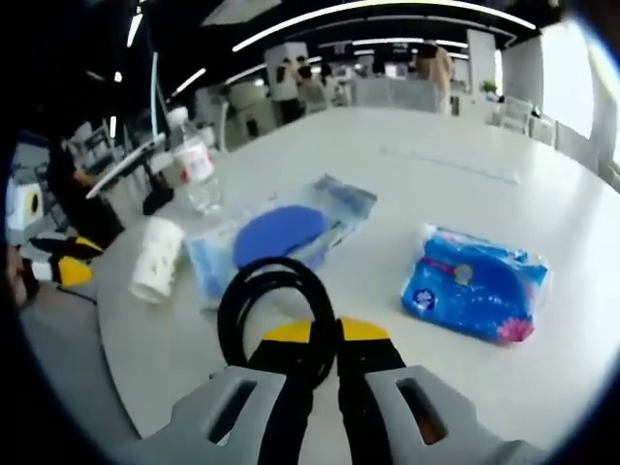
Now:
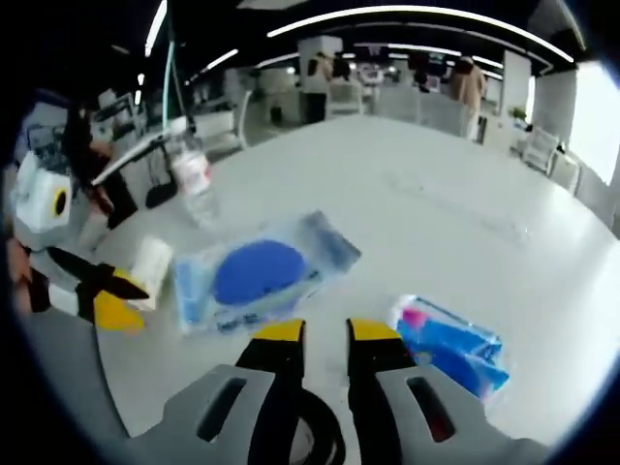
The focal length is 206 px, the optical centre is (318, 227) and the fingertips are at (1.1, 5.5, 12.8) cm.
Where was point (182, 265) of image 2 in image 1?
[196, 243]
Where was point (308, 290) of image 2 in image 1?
[335, 237]
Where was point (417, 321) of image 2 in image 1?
[446, 241]
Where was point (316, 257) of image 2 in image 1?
[334, 210]
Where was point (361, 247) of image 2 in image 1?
[375, 193]
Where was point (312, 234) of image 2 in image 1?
[325, 193]
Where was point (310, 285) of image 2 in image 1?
[336, 233]
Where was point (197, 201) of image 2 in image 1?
[201, 189]
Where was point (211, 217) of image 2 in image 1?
[218, 202]
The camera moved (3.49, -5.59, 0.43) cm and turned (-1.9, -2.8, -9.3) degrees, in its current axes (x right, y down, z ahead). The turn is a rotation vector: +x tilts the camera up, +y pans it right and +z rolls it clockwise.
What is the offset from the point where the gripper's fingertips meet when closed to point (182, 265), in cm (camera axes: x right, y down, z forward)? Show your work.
Same point in image 1: (196, 243)
Lens distortion: too large to triangulate
Depth by eye ≈ 20.6 cm
Right of the camera ≈ -16.3 cm
Down from the camera ≈ 4.6 cm
Offset = (right, down, depth) − fingertips = (-16.3, 4.6, 20.6) − (1.1, 5.5, 12.8) = (-17.4, -0.9, 7.8) cm
If I closed now, would that point be between the fingertips? no
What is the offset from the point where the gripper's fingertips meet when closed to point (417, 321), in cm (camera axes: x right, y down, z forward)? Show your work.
Same point in image 1: (446, 241)
Lens distortion: too large to triangulate
Depth by eye ≈ 14.8 cm
Right of the camera ≈ 8.4 cm
Down from the camera ≈ 7.9 cm
Offset = (right, down, depth) − fingertips = (8.4, 7.9, 14.8) − (1.1, 5.5, 12.8) = (7.3, 2.4, 2.0) cm
If I closed now, would that point be between the fingertips? no
